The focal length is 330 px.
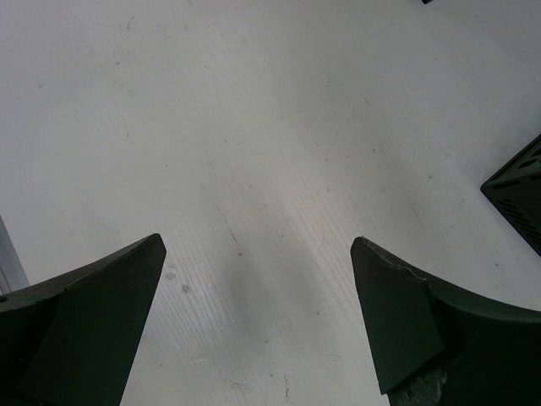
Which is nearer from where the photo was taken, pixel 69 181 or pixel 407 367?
pixel 407 367

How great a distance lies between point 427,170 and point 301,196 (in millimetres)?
100

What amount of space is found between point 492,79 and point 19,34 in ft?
1.27

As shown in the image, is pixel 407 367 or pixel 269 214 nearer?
pixel 407 367

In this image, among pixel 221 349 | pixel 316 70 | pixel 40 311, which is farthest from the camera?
pixel 316 70

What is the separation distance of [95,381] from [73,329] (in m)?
0.02

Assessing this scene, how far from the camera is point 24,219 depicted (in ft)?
0.84

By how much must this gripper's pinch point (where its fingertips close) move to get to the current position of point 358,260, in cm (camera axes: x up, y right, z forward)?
(-0.6, 4.4, -0.7)

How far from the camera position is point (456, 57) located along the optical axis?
10.44 inches

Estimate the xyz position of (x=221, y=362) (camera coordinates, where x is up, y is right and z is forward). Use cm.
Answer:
(-11.4, -3.6, 24.3)

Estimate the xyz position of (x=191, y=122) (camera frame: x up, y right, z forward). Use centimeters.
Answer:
(6.8, -6.3, 26.2)

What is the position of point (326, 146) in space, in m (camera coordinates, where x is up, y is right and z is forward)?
(0.048, 0.044, 0.259)

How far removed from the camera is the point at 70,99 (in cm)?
26.6

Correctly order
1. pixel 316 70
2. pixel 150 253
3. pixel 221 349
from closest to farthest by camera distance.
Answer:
pixel 150 253, pixel 221 349, pixel 316 70

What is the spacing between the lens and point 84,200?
25.7 cm

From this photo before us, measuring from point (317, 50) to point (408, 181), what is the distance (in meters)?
0.13

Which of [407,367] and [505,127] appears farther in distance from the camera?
[505,127]

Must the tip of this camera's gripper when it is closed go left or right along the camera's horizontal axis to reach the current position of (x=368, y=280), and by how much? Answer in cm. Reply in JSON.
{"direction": "right", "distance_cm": 4.4}

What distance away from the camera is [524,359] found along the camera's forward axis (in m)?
0.05

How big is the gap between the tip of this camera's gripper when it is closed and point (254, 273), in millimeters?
105

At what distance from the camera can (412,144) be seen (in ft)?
0.85

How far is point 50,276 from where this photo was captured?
0.25 metres

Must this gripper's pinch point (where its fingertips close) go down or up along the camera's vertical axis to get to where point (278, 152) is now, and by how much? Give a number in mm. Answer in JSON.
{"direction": "up", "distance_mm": 60}

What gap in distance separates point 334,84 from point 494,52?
134mm

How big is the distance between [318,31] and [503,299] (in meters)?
0.25

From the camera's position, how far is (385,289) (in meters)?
0.11

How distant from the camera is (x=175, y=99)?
10.41 inches
